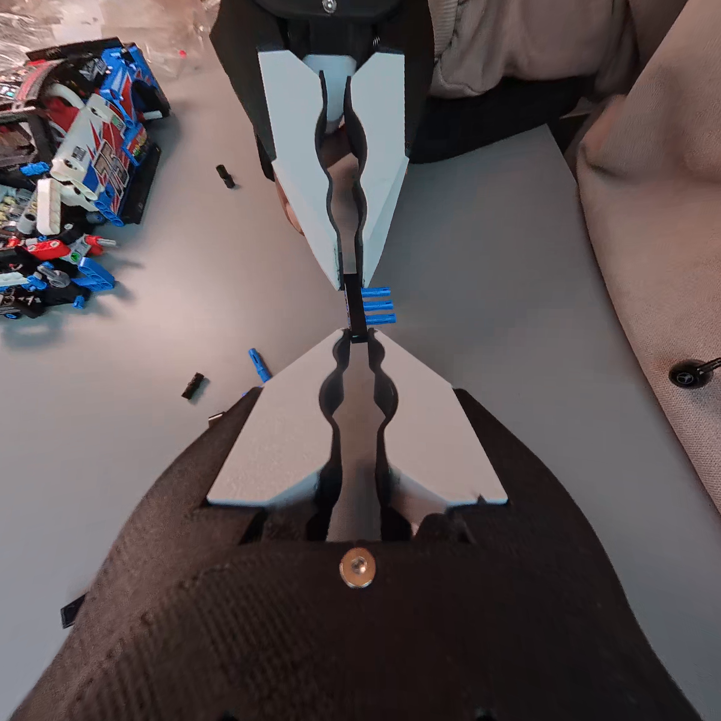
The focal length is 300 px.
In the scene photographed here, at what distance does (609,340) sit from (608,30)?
23.5cm

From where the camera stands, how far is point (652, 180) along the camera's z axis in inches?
6.61

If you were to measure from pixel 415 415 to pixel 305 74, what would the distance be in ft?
0.496

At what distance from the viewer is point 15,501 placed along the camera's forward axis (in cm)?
16.1

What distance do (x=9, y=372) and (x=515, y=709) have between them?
0.296m

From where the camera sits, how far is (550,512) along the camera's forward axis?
6.2 centimetres

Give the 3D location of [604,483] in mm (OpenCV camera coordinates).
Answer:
(112, 56, 139)

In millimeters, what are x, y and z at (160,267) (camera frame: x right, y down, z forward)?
(-147, -68, 223)

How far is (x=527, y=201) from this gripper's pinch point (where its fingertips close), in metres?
0.166

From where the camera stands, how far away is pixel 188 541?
0.057 meters

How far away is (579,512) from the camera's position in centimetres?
6.2

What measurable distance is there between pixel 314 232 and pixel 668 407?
185mm

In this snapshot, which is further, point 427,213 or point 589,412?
point 427,213

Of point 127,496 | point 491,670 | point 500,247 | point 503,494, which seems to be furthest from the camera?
point 500,247

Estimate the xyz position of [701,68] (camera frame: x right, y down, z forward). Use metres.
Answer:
(0.156, -0.133, 0.138)

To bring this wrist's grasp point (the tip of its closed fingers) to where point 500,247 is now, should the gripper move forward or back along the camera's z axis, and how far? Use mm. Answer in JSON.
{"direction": "forward", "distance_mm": 48}

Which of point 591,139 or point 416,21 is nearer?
point 416,21

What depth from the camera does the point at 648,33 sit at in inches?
8.47

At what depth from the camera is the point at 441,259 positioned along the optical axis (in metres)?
0.202

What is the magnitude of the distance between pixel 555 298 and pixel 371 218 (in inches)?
4.75

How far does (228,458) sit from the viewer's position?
73 mm

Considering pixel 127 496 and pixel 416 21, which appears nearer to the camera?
pixel 416 21

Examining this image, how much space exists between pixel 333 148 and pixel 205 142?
0.177m

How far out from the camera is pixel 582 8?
20.8cm

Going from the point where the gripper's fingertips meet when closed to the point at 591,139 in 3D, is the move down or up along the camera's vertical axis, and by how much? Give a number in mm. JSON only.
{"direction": "up", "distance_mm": 135}

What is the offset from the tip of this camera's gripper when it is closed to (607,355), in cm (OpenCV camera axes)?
(13.3, 1.2, 1.1)

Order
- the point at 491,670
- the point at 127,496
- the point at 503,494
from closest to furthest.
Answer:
1. the point at 491,670
2. the point at 503,494
3. the point at 127,496
